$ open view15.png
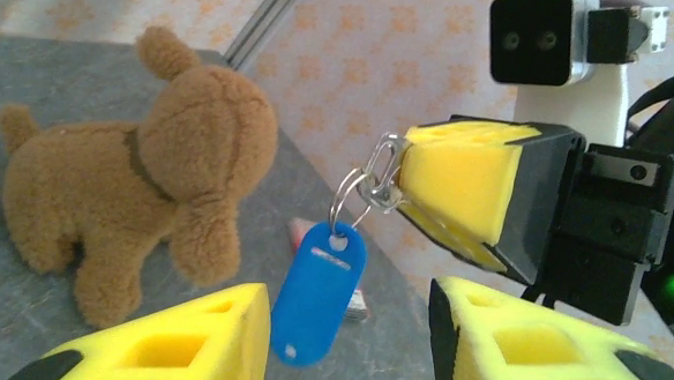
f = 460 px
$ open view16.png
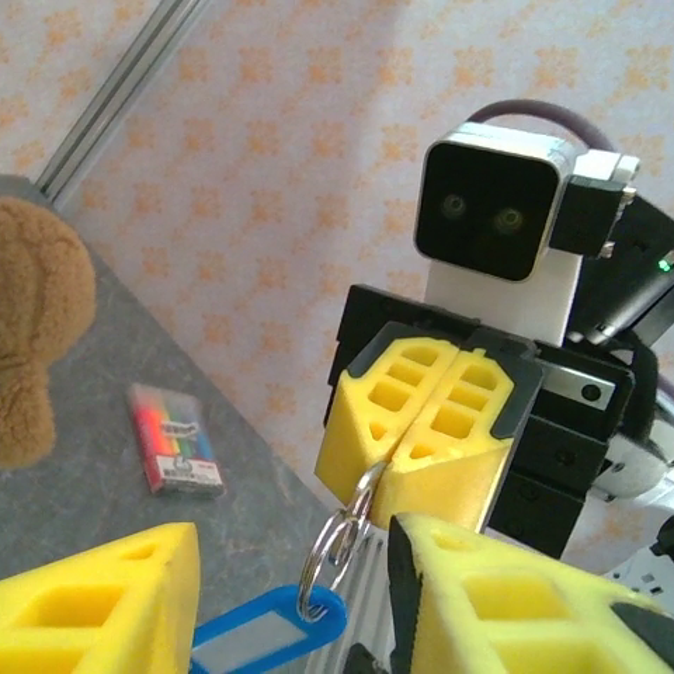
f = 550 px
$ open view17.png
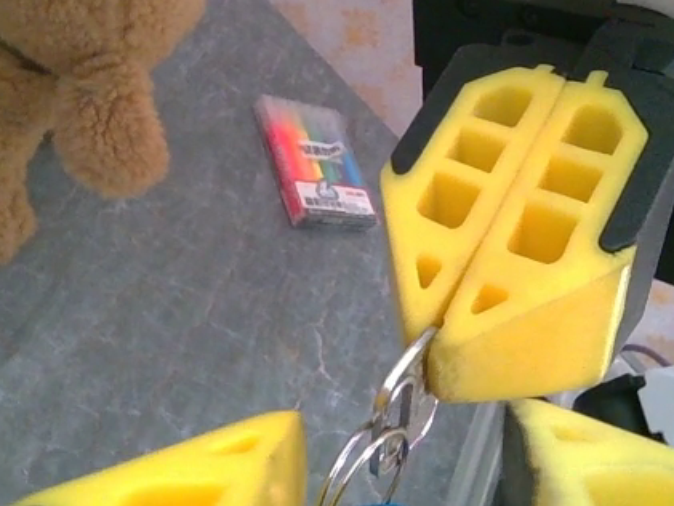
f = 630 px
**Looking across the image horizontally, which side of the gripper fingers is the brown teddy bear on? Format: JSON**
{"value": "left"}

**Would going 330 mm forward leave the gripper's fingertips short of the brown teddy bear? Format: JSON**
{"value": false}

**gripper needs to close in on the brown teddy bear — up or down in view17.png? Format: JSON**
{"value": "up"}

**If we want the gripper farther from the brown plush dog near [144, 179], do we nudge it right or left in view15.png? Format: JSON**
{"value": "right"}

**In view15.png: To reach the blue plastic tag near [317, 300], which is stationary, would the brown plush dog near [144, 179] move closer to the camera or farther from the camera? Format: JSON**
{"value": "closer"}

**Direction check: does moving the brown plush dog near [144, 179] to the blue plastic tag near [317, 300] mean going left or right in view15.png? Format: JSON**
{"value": "right"}

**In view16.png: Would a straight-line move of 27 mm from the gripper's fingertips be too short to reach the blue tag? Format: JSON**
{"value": true}

